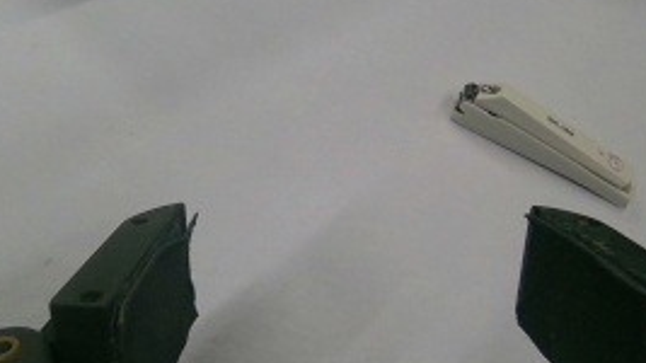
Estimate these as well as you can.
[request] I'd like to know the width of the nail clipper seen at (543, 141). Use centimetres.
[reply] 1.5 centimetres
